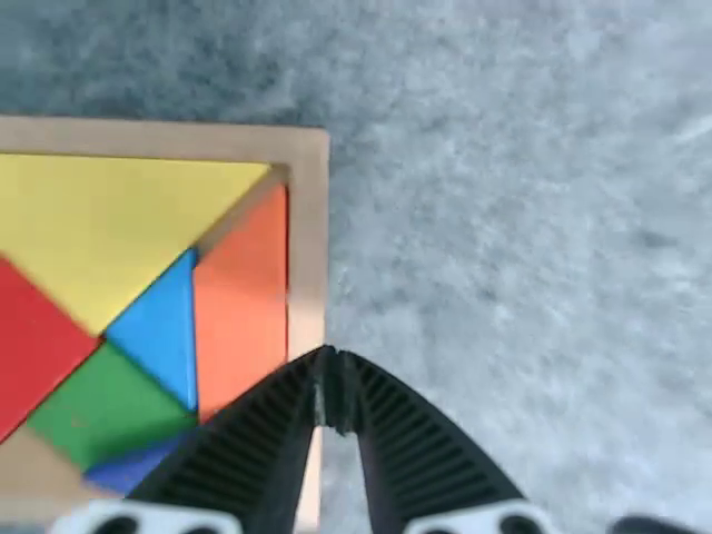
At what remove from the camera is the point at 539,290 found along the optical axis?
15.2 cm

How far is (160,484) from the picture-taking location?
0.260ft

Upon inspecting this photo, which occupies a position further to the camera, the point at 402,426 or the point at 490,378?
the point at 490,378

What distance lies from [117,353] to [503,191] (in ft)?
0.393

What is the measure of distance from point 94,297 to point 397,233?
0.087 m

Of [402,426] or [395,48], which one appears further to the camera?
[395,48]

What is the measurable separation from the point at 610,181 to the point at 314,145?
0.085 metres

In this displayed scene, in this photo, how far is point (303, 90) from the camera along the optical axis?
0.138 meters

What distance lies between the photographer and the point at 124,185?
134mm

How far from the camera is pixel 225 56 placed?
0.135 m

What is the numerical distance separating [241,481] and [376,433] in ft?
0.088

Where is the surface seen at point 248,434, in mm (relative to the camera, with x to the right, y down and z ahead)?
(-22, 31, 93)

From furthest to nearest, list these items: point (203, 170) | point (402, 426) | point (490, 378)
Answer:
point (490, 378), point (203, 170), point (402, 426)

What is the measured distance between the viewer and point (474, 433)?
0.529 ft

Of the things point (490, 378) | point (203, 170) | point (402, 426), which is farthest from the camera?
point (490, 378)

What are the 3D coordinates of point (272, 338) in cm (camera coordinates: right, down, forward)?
(-2.7, 2.0, 14.3)

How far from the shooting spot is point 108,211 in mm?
135

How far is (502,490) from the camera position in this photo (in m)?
0.083

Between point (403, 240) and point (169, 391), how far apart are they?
8.1 centimetres

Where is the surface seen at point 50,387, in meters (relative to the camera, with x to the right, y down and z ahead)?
(-0.091, 0.035, 0.145)

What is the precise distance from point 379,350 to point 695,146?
0.356 ft

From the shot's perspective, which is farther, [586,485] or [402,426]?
[586,485]

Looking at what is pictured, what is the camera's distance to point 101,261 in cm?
13.8
